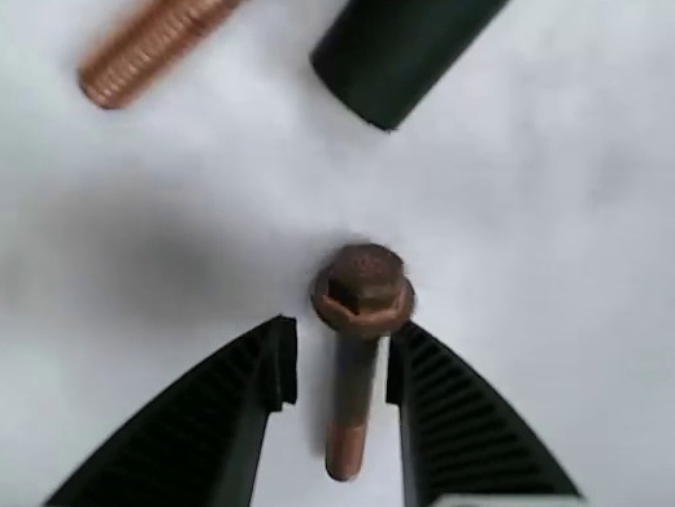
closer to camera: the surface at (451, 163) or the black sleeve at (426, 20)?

Between the surface at (451, 163) and the black sleeve at (426, 20), the one more in the foreground is the black sleeve at (426, 20).

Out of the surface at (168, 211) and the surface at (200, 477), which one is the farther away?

Between the surface at (168, 211) and the surface at (200, 477), the object deeper in the scene is the surface at (168, 211).

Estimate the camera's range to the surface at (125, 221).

Along the camera's viewing axis, the surface at (125, 221) is 12.0 cm out.

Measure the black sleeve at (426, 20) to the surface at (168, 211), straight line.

In the real scene, the black sleeve at (426, 20) and the surface at (168, 211) are separated by 6.4 cm, point to point.

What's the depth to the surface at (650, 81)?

In this image, the depth of the surface at (650, 81) is roughly 10.8 cm.

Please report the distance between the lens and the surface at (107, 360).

The distance from the camera to the surface at (107, 360) is 14.2 cm.

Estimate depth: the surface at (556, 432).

The surface at (556, 432) appears at a camera distance of 16.5 cm.

